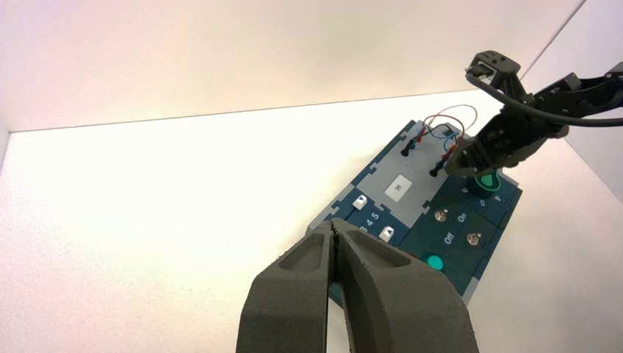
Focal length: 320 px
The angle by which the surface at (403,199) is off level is 0°.
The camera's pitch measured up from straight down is 35°.
